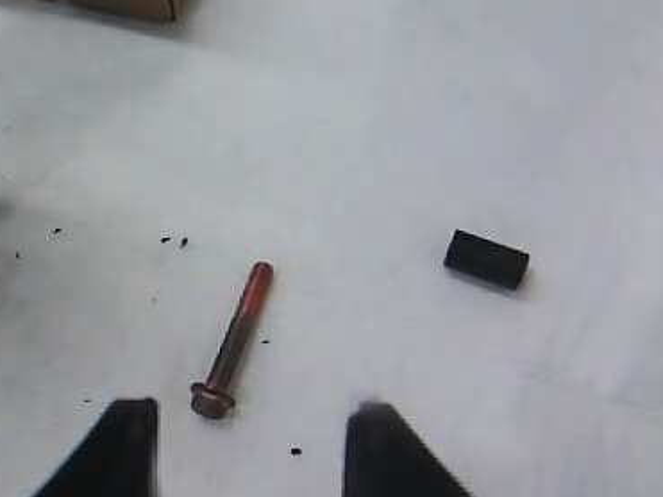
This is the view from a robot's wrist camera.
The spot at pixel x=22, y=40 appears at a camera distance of forty-five centimetres.
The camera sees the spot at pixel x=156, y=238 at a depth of forty-one centimetres.
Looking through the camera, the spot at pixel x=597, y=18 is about forty-seven centimetres away.
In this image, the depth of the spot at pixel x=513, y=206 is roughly forty-two centimetres.
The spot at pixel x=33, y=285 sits forty centimetres from the camera.
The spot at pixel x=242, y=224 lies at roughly forty-one centimetres from the camera.
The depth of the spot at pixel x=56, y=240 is forty-one centimetres.
